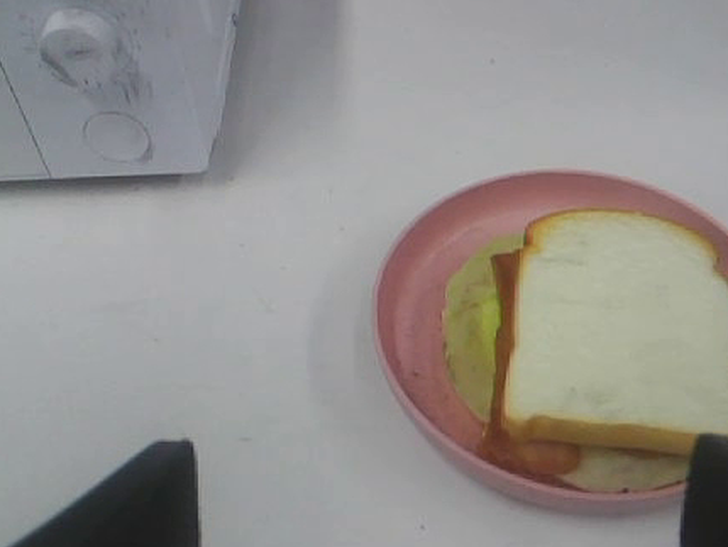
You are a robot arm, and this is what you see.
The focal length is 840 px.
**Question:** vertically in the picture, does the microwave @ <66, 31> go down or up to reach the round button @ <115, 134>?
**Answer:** down

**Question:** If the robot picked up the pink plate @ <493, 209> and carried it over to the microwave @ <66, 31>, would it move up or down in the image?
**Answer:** up

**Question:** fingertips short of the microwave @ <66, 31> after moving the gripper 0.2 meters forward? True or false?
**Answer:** true

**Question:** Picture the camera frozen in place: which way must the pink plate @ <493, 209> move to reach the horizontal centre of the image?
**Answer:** left

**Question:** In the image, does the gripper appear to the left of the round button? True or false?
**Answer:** false

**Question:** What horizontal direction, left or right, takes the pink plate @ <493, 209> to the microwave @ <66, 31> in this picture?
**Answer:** left

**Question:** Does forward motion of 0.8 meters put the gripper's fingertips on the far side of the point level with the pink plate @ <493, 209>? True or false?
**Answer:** true

